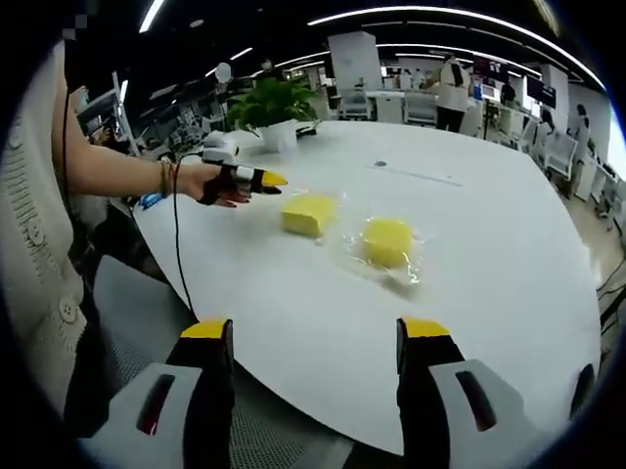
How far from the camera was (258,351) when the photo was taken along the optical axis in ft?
0.78

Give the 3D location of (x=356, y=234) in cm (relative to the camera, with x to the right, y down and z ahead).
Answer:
(7.8, 0.4, 37.9)

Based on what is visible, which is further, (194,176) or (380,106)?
(380,106)

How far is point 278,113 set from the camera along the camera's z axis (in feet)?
2.31

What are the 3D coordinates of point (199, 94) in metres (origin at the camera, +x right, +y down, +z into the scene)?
(-3.222, -3.853, 4.151)

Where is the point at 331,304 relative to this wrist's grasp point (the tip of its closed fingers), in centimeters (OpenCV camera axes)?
(1.2, 4.7, 15.2)

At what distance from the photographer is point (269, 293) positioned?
0.31m

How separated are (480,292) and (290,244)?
0.34m

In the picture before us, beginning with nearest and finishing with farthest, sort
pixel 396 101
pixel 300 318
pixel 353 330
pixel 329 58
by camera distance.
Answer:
1. pixel 353 330
2. pixel 300 318
3. pixel 396 101
4. pixel 329 58

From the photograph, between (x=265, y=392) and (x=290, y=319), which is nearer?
(x=265, y=392)

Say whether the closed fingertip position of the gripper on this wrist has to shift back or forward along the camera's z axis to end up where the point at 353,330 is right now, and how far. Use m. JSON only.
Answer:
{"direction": "forward", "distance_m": 0.115}

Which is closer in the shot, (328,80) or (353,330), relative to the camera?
(353,330)

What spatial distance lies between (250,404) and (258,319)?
128mm

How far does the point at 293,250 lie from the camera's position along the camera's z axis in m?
0.38

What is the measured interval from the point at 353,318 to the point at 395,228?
0.15 metres

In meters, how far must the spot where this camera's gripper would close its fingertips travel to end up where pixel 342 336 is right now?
0.14

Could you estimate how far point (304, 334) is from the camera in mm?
250

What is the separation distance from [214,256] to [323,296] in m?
0.25

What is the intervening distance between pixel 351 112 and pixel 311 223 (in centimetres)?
332.7

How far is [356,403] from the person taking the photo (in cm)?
16.9

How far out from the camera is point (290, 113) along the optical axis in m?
0.70

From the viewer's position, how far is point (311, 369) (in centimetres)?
21.1

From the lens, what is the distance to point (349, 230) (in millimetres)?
392

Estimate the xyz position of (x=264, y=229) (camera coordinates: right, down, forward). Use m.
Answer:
(-0.108, -0.006, 0.442)

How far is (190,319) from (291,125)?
2.559 feet

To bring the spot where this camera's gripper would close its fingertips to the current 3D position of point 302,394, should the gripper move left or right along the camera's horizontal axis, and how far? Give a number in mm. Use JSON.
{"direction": "left", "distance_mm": 25}

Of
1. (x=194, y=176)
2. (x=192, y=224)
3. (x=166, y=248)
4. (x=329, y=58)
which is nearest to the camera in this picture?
(x=194, y=176)
